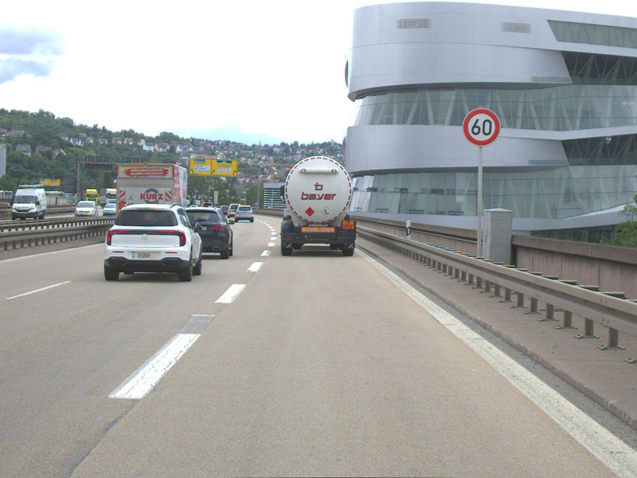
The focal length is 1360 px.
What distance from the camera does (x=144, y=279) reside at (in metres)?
30.4

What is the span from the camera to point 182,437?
944 cm

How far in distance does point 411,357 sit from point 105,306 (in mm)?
8463

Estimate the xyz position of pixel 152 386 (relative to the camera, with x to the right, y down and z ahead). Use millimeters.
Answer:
(-1473, 1298, 12115)

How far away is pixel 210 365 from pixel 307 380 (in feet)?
4.79

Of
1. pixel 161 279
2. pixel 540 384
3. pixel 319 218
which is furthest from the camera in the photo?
pixel 319 218

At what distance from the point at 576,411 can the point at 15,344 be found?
7.28 meters

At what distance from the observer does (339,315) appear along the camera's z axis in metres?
20.8

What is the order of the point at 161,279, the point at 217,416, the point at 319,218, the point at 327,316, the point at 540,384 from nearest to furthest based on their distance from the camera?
1. the point at 217,416
2. the point at 540,384
3. the point at 327,316
4. the point at 161,279
5. the point at 319,218

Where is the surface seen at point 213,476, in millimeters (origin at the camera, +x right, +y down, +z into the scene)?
(-614, 1379, 7987)

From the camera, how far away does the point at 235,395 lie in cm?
1158

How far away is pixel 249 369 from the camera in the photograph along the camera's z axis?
531 inches

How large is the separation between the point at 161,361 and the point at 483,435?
5268 millimetres

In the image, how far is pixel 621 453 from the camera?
29.4 feet

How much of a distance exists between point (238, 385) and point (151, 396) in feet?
3.35

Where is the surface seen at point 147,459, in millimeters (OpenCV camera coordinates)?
(-1056, 1359, 8468)

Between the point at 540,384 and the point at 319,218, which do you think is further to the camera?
the point at 319,218

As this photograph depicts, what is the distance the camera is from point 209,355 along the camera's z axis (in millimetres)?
14736

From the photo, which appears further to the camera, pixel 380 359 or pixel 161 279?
pixel 161 279

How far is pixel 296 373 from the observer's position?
13161mm

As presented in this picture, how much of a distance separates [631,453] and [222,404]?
349 centimetres

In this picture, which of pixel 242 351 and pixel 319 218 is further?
pixel 319 218

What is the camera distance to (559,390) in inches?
479
